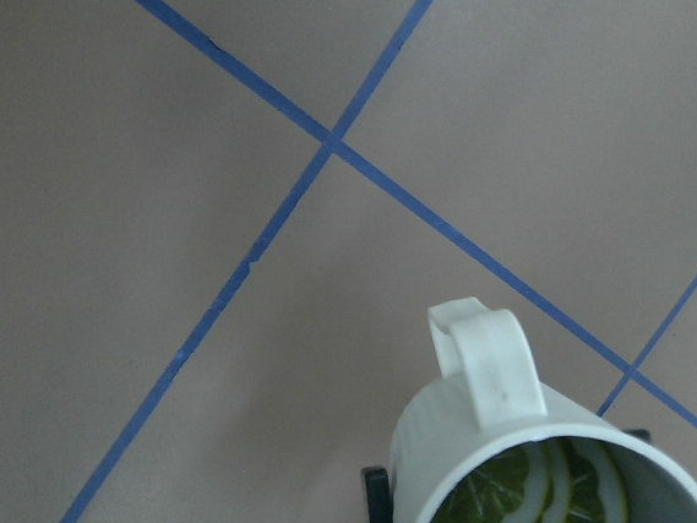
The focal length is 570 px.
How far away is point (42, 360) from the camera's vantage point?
377 mm

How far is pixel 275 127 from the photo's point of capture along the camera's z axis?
38.4 cm

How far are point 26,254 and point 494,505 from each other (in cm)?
31.1

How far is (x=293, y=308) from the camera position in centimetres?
42.6

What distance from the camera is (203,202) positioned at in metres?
0.383

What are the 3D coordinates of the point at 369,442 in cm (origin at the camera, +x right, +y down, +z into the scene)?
(1.8, 15.5, 48.4)

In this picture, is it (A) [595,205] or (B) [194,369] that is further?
(A) [595,205]

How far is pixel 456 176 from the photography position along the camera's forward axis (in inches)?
17.32

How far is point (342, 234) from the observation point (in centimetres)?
42.2

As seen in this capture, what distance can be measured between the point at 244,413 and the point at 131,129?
22.0 cm

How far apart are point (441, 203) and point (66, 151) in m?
0.261

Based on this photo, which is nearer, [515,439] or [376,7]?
[515,439]

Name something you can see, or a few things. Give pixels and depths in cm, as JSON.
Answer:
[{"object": "lemon", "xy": [515, 510], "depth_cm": 18.6}]

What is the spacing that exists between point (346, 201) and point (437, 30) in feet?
0.448

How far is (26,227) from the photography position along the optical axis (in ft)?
1.155

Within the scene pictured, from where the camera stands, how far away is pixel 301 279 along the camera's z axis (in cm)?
42.2

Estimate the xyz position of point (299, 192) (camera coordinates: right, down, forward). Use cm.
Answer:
(-3.4, -4.8, 40.2)

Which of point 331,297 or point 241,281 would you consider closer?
point 241,281
